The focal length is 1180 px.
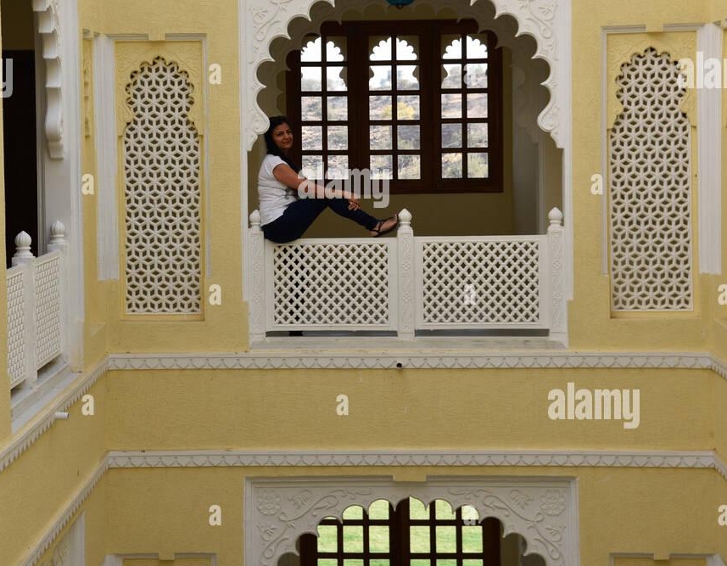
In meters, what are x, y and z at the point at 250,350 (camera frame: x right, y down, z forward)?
(-0.67, 0.40, 7.00)

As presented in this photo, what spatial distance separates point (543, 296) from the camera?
7055 millimetres

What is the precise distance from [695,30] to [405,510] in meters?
4.64

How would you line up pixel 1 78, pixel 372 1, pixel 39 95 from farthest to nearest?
pixel 372 1
pixel 39 95
pixel 1 78

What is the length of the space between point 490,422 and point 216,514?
5.66ft

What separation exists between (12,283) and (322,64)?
192 inches

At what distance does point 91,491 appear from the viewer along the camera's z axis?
260 inches

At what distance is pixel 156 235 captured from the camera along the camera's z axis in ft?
23.0

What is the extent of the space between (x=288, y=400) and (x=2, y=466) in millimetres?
2324

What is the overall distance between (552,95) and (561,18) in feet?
1.49

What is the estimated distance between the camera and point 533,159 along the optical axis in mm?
9214

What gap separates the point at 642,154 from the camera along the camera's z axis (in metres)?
6.91

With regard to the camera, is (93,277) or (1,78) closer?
(1,78)

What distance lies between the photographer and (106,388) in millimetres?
7007

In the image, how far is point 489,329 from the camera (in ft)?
25.6

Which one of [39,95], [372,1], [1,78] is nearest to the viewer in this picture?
[1,78]

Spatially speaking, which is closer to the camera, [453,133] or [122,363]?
[122,363]

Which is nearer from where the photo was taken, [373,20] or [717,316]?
[717,316]

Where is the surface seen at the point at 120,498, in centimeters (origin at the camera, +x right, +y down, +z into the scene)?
(-146, 129, 708)

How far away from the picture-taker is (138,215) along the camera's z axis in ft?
23.0

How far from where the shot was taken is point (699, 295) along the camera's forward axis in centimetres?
691

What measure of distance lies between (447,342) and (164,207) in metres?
1.87

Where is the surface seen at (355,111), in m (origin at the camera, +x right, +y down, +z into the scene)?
(-0.06, -1.42, 9.74)
